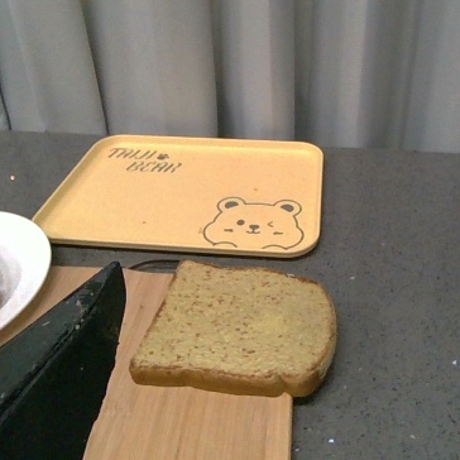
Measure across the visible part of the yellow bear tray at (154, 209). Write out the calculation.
True span ≈ 31.6 cm
Edge pixels: (57, 189), (321, 201)
Span in pixels = √((321 − 57)² + (201 − 189)²) = 264 px
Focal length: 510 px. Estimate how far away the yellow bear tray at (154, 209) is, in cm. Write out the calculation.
Distance = focal length × true span ÷ span in pixels = 510 × 31.6 ÷ 264 = 61.0 cm
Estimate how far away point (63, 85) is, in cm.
69.0
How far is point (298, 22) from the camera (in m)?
0.656
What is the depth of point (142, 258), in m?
0.510
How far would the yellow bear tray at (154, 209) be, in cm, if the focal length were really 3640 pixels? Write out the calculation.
Distance = focal length × true span ÷ span in pixels = 3640 × 31.6 ÷ 264 = 435.7 cm
